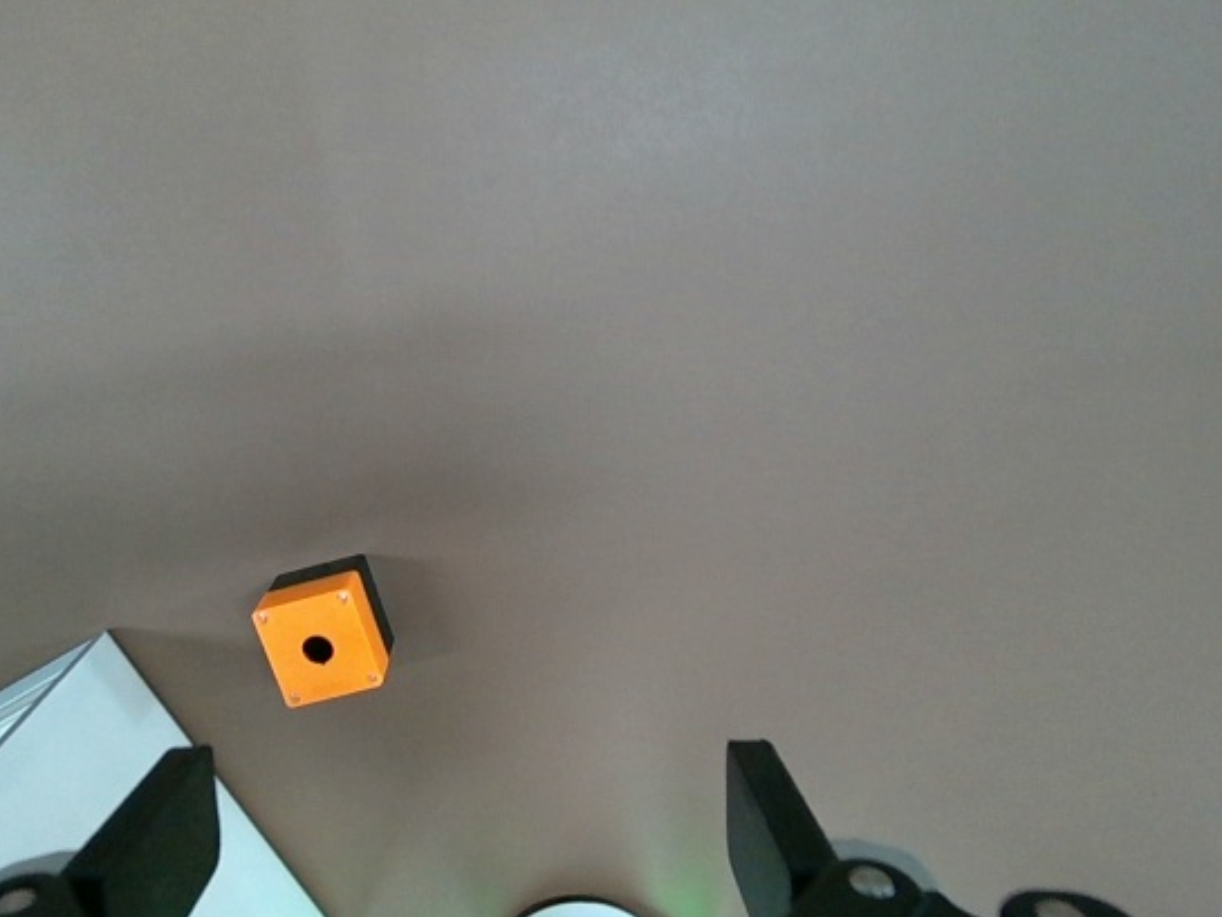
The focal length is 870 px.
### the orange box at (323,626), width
8.5 centimetres, roughly.

